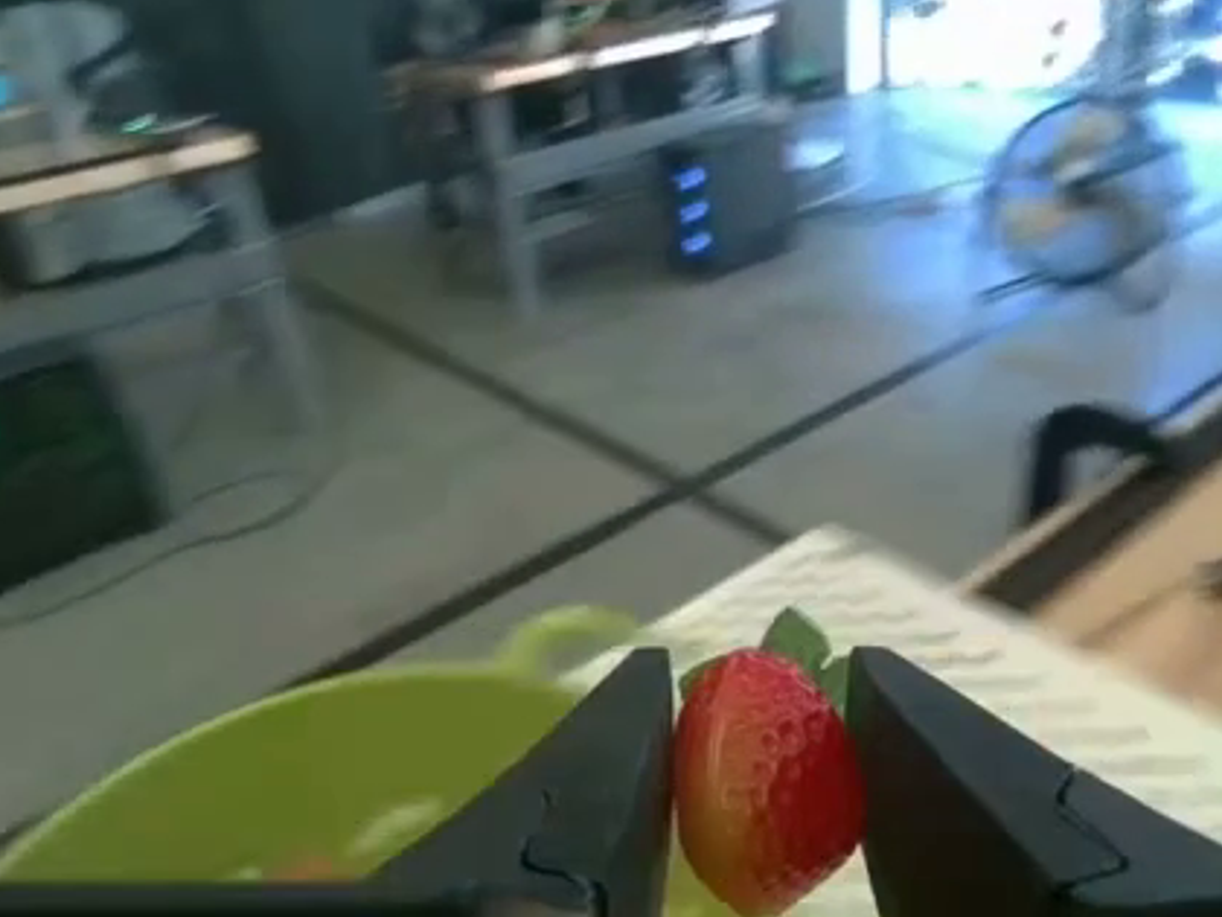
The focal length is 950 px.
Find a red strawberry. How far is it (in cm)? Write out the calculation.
Pixel: (766, 781)
Edges: (734, 651), (792, 904)
Span in pixels = √((792 − 734)² + (904 − 651)²) = 260 px
True span ≈ 2.5 cm
Depth = focal length × true span ÷ span in pixels = 950 × 2.5 ÷ 260 = 9.1 cm
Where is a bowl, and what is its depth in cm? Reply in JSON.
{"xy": [306, 781], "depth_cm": 21.0}
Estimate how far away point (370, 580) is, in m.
2.246
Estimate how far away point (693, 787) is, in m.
0.091
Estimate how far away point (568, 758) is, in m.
0.075
